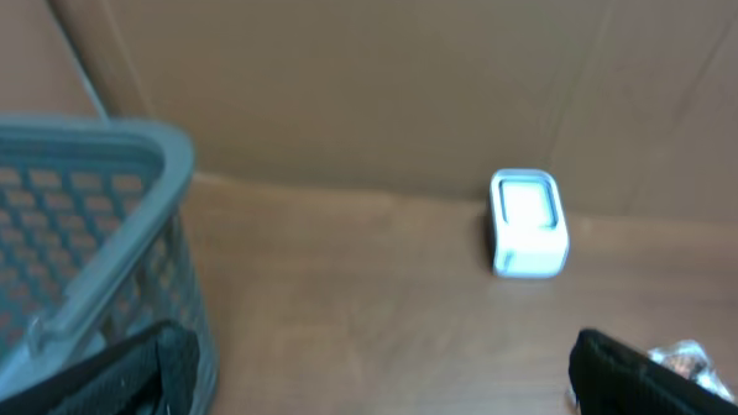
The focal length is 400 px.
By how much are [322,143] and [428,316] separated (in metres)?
0.323

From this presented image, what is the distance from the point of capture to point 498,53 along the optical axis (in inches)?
19.81

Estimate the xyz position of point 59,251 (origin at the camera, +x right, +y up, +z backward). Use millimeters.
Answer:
(-296, -42, -390)

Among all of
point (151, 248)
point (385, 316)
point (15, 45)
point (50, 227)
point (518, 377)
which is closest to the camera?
point (151, 248)

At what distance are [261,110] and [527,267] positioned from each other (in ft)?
1.498

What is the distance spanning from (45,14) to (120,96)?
149mm

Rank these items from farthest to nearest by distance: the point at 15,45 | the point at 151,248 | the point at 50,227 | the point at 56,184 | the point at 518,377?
the point at 15,45, the point at 518,377, the point at 50,227, the point at 56,184, the point at 151,248

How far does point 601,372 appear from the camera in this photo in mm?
82

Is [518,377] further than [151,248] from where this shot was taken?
Yes

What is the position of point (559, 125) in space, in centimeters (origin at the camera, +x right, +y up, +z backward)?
(26.9, 11.6, -55.5)

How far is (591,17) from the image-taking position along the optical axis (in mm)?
454

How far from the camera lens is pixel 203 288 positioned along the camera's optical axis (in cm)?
53.9

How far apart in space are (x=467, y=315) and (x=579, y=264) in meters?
0.189

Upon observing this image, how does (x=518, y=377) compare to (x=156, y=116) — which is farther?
(x=156, y=116)

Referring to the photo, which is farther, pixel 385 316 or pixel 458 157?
pixel 458 157

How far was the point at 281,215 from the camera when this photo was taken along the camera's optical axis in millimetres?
640

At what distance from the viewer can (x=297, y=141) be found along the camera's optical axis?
2.171ft

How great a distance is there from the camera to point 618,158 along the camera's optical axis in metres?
0.576

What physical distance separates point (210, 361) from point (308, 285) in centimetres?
17.6

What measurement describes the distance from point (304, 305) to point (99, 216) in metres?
0.252

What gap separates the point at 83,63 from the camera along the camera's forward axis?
64.9cm

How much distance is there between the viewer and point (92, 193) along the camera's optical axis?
0.336 metres

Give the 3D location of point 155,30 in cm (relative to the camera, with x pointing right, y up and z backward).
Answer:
(-30.7, 25.5, -57.7)
